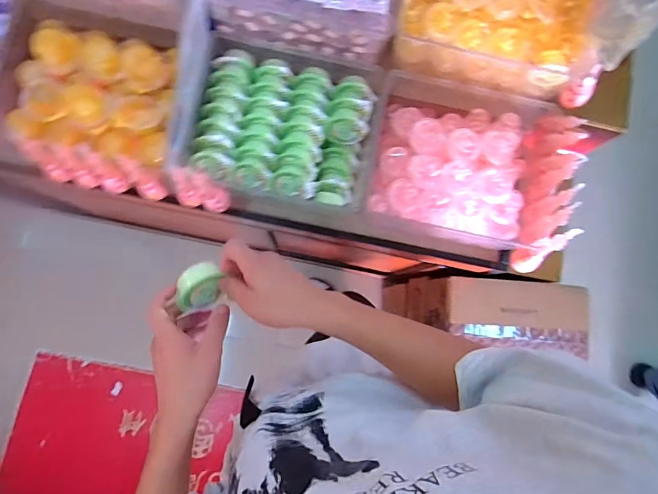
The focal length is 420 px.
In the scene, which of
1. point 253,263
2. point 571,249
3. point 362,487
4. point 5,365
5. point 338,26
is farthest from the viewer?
point 571,249

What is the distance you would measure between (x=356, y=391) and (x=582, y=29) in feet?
2.07

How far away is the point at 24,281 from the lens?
161.3 cm

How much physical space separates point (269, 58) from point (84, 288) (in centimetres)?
140.4

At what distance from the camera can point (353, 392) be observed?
44.4 cm

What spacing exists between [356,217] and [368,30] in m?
0.32

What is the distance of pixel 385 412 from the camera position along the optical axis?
15.33 inches

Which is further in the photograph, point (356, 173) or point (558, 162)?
point (356, 173)

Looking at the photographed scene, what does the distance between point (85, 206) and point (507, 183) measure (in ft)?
3.74

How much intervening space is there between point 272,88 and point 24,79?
39.9 cm

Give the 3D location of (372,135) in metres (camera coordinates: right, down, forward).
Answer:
(0.077, -0.196, 0.743)

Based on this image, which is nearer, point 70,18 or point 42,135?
point 42,135

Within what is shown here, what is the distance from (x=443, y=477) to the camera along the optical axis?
0.24 m

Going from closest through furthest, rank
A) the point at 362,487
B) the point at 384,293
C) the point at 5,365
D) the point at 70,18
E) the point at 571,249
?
1. the point at 362,487
2. the point at 70,18
3. the point at 384,293
4. the point at 5,365
5. the point at 571,249

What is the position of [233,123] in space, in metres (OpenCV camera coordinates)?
(-0.158, -0.205, 0.701)

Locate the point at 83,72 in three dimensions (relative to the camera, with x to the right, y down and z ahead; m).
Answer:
(-0.399, -0.283, 0.688)

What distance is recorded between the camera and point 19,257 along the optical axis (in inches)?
62.74

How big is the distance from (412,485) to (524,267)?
580mm

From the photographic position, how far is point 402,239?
818mm

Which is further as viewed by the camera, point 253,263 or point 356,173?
point 356,173

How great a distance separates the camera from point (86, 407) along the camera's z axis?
137.4 cm

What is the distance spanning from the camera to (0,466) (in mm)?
1319

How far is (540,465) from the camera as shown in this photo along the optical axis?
0.762ft
